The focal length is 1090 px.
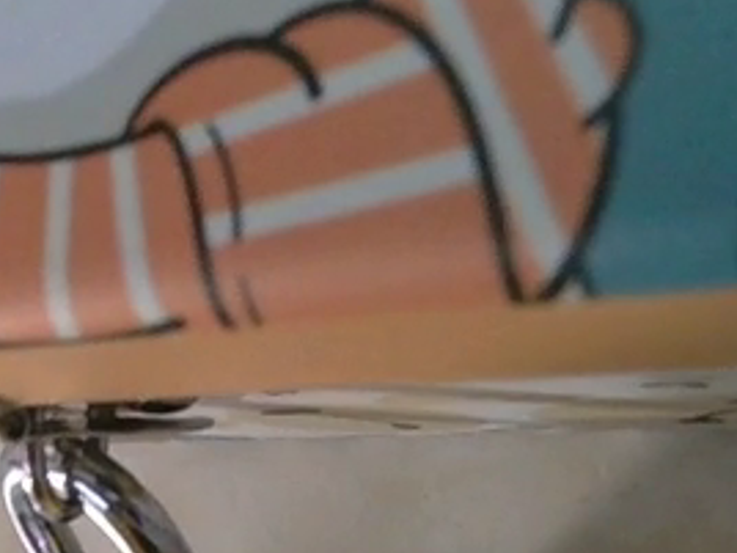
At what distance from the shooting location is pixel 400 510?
0.363 feet

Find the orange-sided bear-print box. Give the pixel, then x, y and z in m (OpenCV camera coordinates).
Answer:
(218, 56), at (-0.006, -0.008, 0.041)

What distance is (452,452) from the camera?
4.33 inches

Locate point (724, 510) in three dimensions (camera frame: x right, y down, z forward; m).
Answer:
(0.031, 0.021, 0.099)

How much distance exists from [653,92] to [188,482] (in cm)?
9.6

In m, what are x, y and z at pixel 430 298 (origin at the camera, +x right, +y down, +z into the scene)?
(0.002, 0.001, 0.036)

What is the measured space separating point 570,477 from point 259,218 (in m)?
0.073

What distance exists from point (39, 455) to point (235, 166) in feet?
0.155

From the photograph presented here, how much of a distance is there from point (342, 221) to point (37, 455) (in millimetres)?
50

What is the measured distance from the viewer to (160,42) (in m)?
0.042

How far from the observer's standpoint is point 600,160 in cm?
3.5

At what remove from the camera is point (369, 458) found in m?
0.113

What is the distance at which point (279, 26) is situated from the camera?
0.131ft

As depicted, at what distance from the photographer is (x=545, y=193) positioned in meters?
0.035

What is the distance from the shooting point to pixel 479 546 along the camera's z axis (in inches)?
4.20
